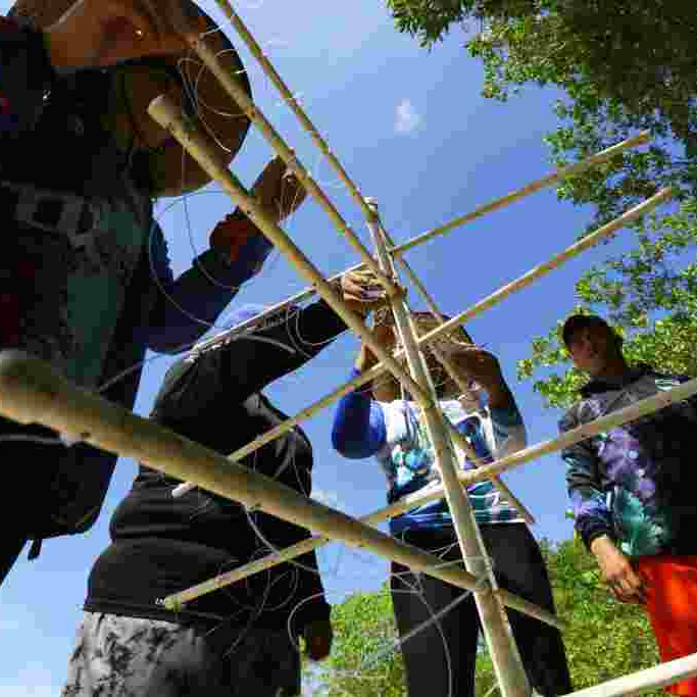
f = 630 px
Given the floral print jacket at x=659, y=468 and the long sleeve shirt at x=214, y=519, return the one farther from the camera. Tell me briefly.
The floral print jacket.

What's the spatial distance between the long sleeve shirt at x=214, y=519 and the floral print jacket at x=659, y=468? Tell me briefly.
Around 1.04 m, point to point.

